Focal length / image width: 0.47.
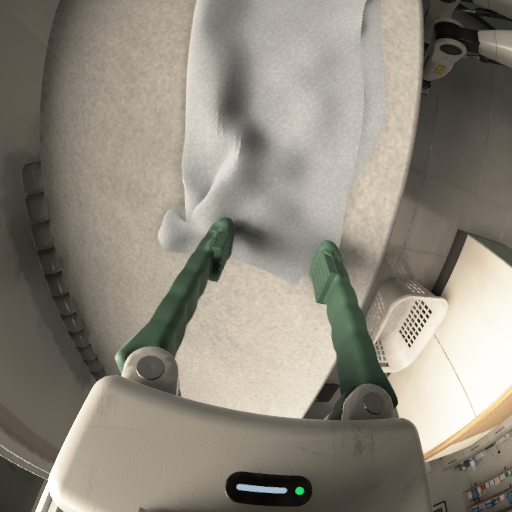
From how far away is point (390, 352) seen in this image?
128.4 cm

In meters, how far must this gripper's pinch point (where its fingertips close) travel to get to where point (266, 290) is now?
0.059

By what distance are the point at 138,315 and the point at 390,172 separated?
30.0 centimetres

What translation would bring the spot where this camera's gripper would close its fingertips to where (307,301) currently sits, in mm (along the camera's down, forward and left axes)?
(49, 48, -37)

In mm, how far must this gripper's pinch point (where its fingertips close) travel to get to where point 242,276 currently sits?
54

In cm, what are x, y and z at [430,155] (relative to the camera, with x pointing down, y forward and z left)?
(-48.6, 86.6, -84.3)

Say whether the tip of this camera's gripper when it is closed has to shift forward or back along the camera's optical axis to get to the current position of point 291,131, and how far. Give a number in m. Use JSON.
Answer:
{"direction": "back", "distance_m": 0.022}

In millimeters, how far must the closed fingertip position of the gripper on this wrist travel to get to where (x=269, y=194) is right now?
41

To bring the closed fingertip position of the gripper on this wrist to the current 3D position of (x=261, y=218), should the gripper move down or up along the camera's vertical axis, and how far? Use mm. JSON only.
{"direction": "up", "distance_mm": 23}

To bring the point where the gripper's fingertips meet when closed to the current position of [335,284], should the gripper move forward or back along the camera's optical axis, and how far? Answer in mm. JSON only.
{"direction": "back", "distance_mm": 39}

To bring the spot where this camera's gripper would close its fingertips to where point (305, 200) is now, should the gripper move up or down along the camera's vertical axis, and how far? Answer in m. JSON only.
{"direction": "up", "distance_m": 0.038}

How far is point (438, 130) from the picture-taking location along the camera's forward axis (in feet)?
2.626

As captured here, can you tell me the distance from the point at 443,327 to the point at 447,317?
0.064 meters

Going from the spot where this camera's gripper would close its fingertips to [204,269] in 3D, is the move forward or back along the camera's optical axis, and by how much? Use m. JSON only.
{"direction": "back", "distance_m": 0.052}

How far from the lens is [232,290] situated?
0.741 ft

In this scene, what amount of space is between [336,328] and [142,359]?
9.4 centimetres

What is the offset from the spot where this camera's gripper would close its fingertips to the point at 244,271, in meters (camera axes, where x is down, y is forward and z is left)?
(0.019, 0.039, 0.024)

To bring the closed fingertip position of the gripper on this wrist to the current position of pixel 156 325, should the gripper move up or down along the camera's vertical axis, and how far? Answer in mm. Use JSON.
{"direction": "down", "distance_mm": 31}

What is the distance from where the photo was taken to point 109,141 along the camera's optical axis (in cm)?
16.7

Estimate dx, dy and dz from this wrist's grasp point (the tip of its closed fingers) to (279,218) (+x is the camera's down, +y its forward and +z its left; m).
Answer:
(-0.024, 0.002, -0.005)
